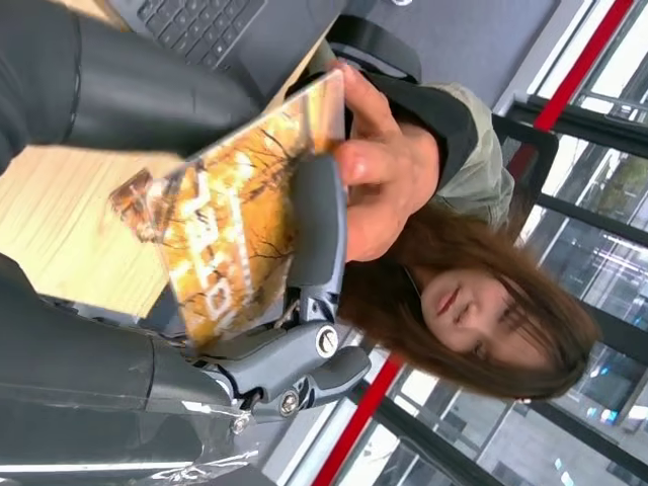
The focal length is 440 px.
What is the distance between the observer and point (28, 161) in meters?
0.387

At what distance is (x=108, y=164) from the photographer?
450 millimetres

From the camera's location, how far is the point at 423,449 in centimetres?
281.3

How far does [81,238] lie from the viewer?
0.462 m

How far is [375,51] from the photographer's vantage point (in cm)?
80.0

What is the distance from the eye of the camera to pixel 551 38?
2946 mm

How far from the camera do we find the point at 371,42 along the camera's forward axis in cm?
78.6

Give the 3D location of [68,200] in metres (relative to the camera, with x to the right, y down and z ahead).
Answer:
(-0.266, -0.044, 0.432)

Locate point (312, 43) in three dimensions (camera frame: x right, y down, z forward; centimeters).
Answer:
(-1.7, -27.1, 59.3)

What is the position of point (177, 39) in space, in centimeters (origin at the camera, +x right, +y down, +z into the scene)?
(-15.1, -20.9, 43.9)

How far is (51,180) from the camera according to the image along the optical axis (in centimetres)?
41.1

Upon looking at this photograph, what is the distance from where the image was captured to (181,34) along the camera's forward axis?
440 mm
